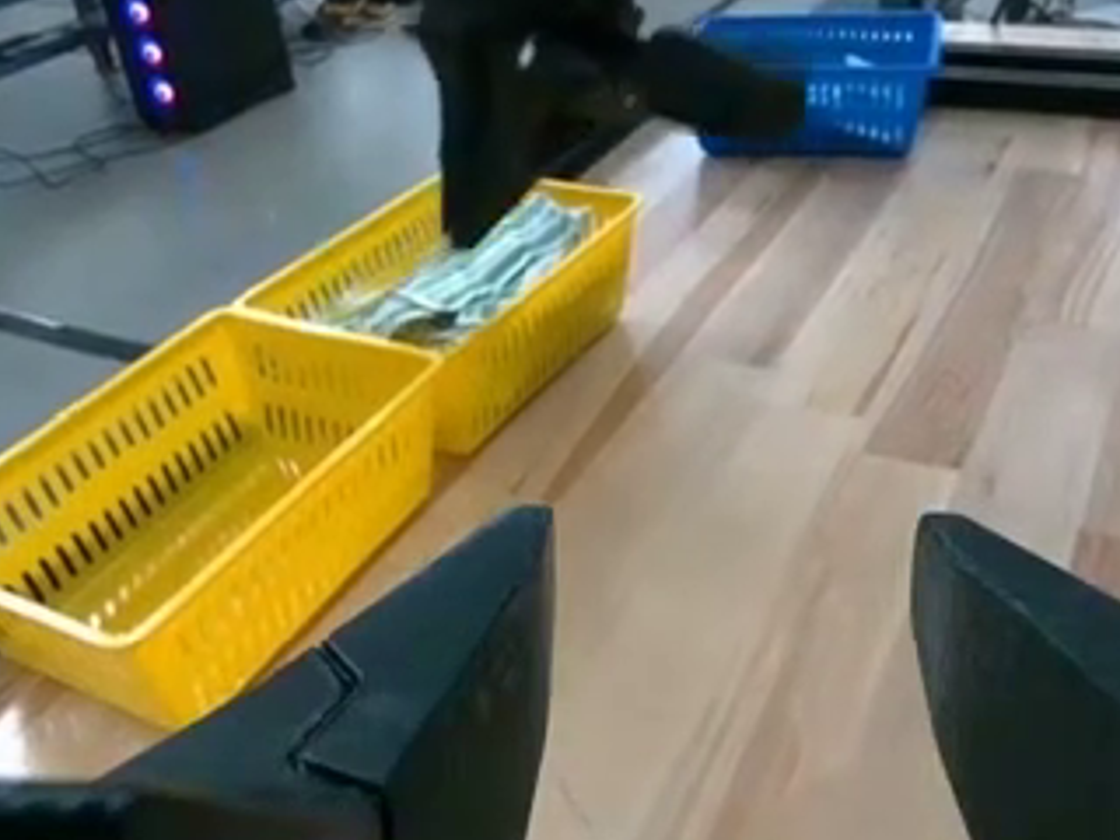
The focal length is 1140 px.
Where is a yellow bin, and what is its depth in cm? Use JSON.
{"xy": [141, 551], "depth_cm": 41.6}
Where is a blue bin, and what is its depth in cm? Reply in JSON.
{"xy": [866, 92], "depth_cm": 65.8}
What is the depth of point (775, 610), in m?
0.37
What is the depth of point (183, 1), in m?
3.38
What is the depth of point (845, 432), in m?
0.45
